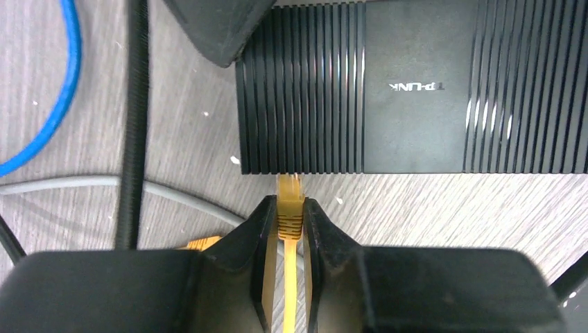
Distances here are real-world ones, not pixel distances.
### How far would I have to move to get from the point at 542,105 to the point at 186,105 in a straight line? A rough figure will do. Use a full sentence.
From the point at 542,105 to the point at 186,105 it is 16 centimetres.

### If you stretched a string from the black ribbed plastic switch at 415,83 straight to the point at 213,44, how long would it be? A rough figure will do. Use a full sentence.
The 3D distance between the black ribbed plastic switch at 415,83 and the point at 213,44 comes to 8 centimetres.

